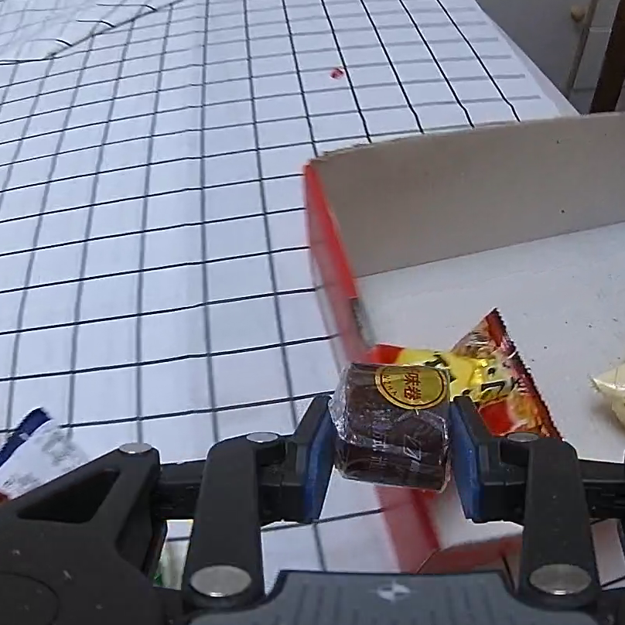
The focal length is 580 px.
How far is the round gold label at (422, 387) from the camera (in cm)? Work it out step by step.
Real size ≈ 1.8 cm
Opposite edges: (377, 387), (448, 387)
Size in pixels = 448 - 377 = 71 px
Distance = focal length × real size / size in pixels = 580 × 1.8 / 71 = 14.7 cm
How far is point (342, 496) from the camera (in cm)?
30.0
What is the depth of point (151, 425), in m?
0.32
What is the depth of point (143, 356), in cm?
34.4
